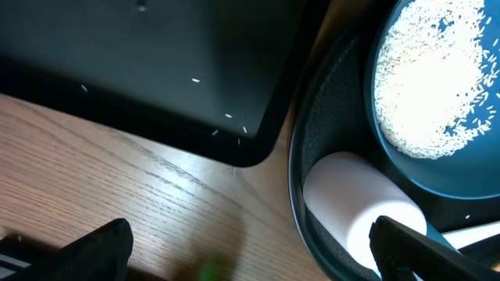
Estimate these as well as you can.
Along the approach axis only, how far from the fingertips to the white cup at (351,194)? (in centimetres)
7.8 cm ahead.

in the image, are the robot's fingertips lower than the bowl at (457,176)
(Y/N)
Y.

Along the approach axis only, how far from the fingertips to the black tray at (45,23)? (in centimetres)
15.2 cm ahead.

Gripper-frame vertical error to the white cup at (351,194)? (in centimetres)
The up/down offset of the white cup at (351,194) from the tool axis, in the gripper frame, is 4.5 cm down.

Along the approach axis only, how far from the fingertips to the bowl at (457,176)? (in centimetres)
12.0 cm ahead.

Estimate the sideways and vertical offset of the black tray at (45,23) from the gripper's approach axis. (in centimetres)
Move the gripper 16.6 cm to the left and 6.8 cm up.

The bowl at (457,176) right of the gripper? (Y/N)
Y

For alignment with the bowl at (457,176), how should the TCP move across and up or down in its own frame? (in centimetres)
The in-plane displacement from the gripper axis to the bowl at (457,176) amounts to 18.7 cm to the right and 5.7 cm down.

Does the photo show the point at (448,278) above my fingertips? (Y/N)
N.

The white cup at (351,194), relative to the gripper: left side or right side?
Right.

